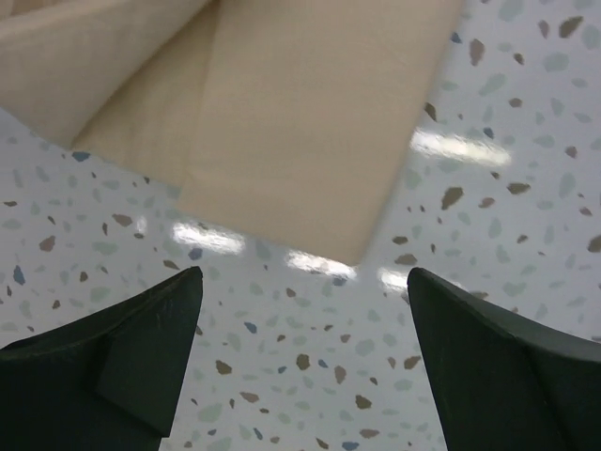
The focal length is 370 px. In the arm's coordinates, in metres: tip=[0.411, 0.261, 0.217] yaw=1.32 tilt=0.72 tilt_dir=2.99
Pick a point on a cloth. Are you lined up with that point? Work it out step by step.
Cloth: pixel (276, 108)
Going straight down, the gripper lands at: (325, 216)
Error right in the image ≈ -0.043 m
Error up in the image ≈ 0.097 m
Image right, in the arm's axes = (cos(yaw), sin(yaw)) = (cos(1.32), sin(1.32)) = (0.248, 0.969)
Image up, in the arm's axes = (-sin(yaw), cos(yaw)) = (-0.969, 0.248)
Move = error right * image right + error up * image up = -0.043 * (0.248, 0.969) + 0.097 * (-0.969, 0.248) = (-0.105, -0.018) m
New position = tip + move = (0.411, 0.261) + (-0.105, -0.018) = (0.306, 0.243) m
Distance to move = sqrt((-0.105)^2 + (-0.018)^2) = 0.107 m
Lined up (within 0.02 m)? 0.107 >= 0.02, so no
